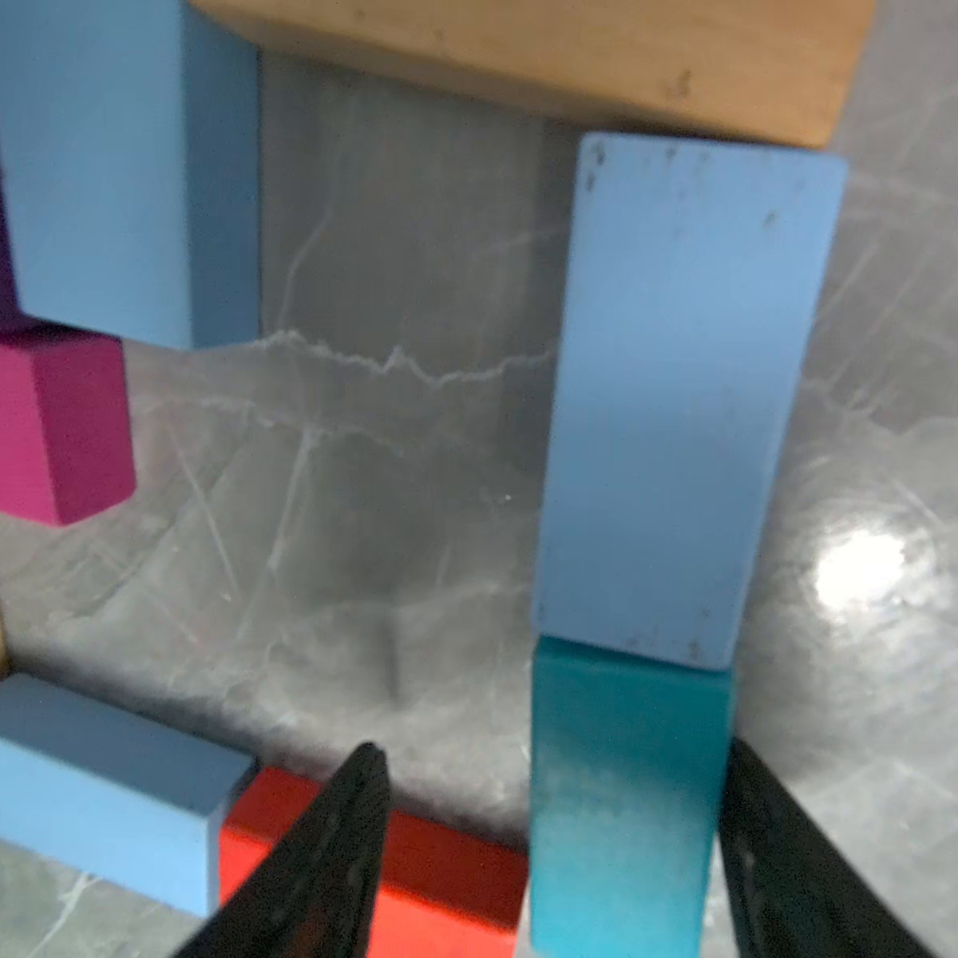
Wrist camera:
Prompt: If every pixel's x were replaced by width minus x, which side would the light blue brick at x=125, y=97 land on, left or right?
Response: Right.

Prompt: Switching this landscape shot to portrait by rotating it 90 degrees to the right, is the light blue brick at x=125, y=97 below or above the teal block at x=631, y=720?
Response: Above.

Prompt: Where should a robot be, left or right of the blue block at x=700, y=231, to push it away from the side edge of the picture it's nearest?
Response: Right.

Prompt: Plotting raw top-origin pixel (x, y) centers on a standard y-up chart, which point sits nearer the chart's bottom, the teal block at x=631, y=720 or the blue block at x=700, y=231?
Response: The blue block.

